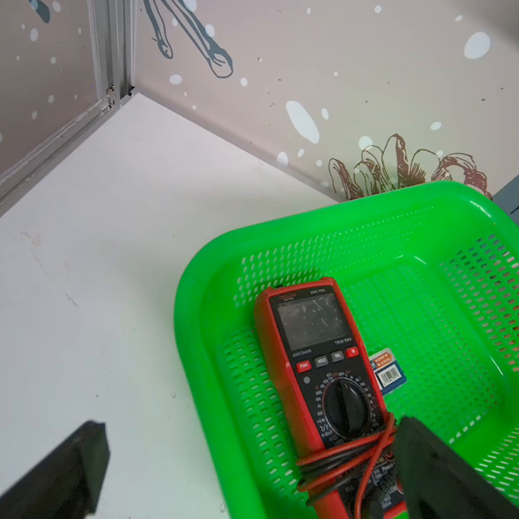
Which direction, right or left, would the red multimeter near (x=317, y=361) travel in this view if relocated farther from the gripper on the same side?
Answer:
right
Which half of the photo could you skip when looking for the part of the bright green basket near (x=456, y=323), left or right?
Answer:
left
To move the bright green basket near (x=456, y=323) farther from the frame's centre, would a right or left pan of the camera help?
Answer:
left
